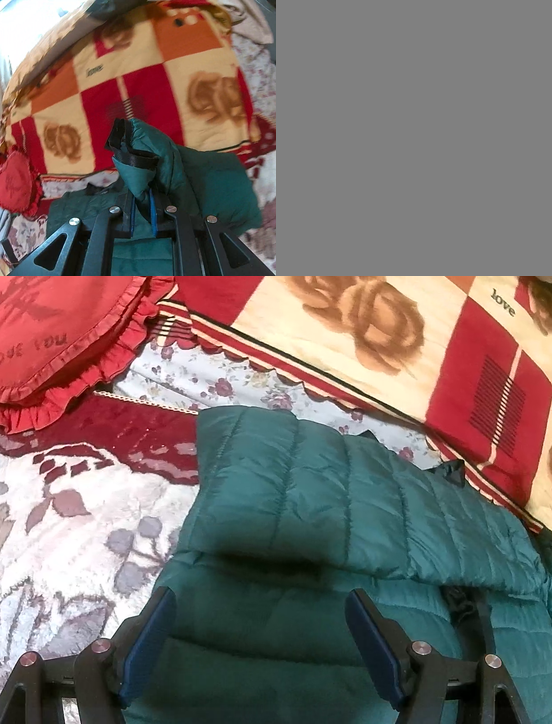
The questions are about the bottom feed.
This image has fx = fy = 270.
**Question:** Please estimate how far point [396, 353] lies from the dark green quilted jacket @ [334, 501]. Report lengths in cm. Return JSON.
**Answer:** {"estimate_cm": 24.9}

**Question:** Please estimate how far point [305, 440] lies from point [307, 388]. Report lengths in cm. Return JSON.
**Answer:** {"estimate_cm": 12.6}

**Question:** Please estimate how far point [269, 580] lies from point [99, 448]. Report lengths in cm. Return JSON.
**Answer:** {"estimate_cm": 24.3}

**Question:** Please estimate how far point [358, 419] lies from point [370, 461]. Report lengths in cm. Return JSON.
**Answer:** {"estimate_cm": 12.5}

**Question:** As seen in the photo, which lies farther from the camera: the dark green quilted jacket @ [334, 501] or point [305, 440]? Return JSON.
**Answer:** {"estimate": "point [305, 440]"}

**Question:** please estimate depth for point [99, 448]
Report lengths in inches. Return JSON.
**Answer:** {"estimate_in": 10.1}

